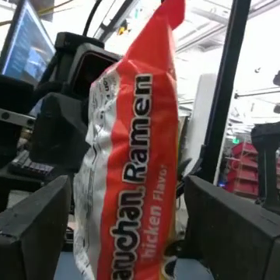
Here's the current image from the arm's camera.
Operator: vertical distance from gripper axis to the red-orange ramen packet seen at (134, 156) (end-effector frame)? (Unit: millimetres) Return JSON. Positive means up.
Robot: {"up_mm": 19}
